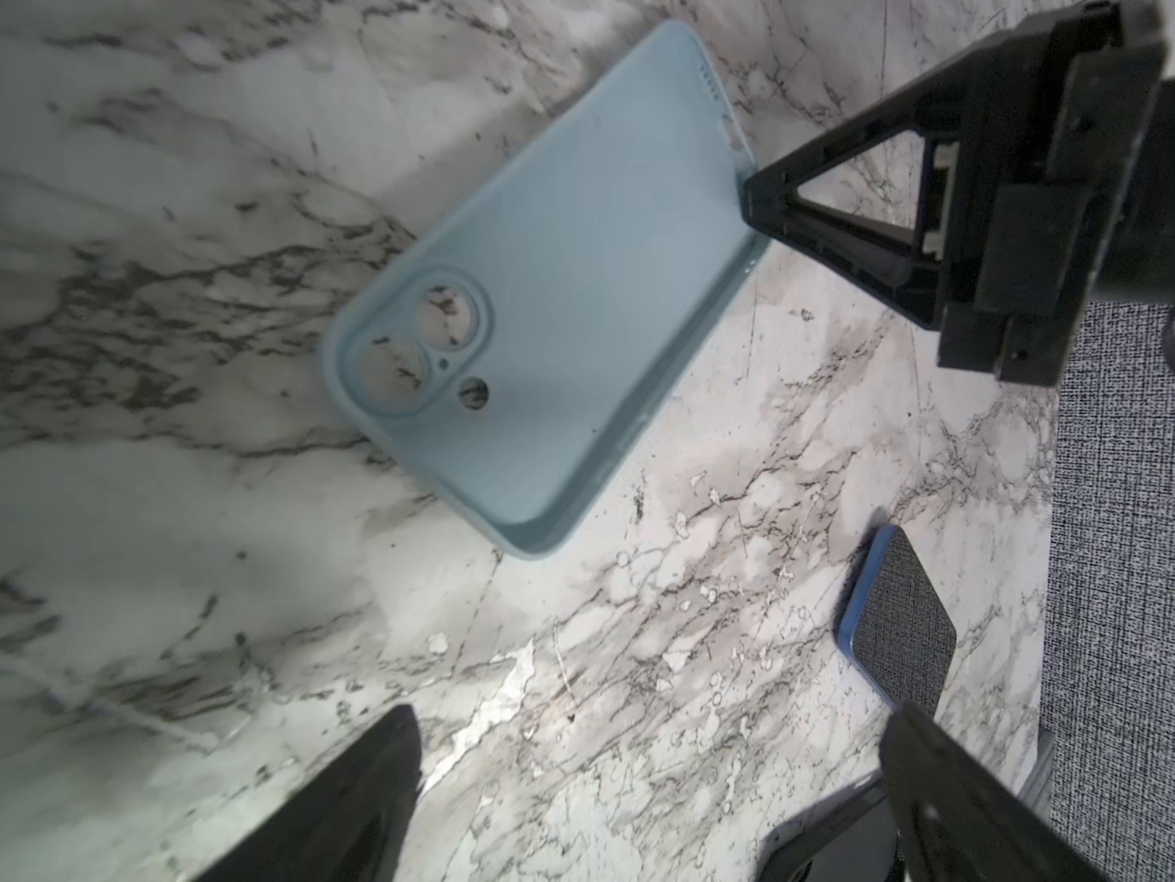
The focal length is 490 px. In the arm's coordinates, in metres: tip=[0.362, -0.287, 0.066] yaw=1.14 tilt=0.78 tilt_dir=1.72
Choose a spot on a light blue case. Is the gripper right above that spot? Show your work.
Light blue case: at (507, 353)
Going straight down, the gripper lands at: (508, 634)
Offset right in the image: about 0.002 m
Offset up in the image: about 0.073 m
Image right, in the arm's axes = (cos(yaw), sin(yaw)) = (cos(1.14), sin(1.14)) = (0.418, 0.909)
Image up, in the arm's axes = (-sin(yaw), cos(yaw)) = (-0.909, 0.418)
Move = offset right * image right + offset up * image up = 0.002 * (0.418, 0.909) + 0.073 * (-0.909, 0.418) = (-0.066, 0.032) m
New position = tip + move = (0.362, -0.287) + (-0.066, 0.032) = (0.296, -0.255) m
Length of the move = sqrt((-0.066)^2 + 0.032^2) = 0.073 m
Lined up (within 0.02 m)? 0.073 >= 0.02, so no
